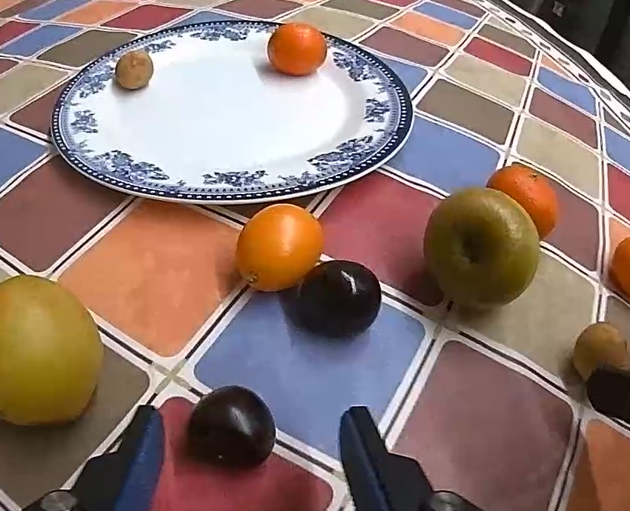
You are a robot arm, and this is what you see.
Do you think the orange near (295,49) or the yellow pear near (30,351) is closer to the camera? Reply in plain English.
The yellow pear, it seems.
Give me the depth of the dark plum near (230,436). [inches] Reply in plain English.
Looks like 4.9 inches.
What distance is the blue-rimmed white plate near (227,173) from the camera at? [inches] Reply in plain English.
8.5 inches or so.
camera to the small brown fruit near (134,69) distance pls
[inches] Reply in plain English.
Around 10.3 inches.
Does pixel (529,440) lie beyond 3 inches of the camera? (yes/no)
yes
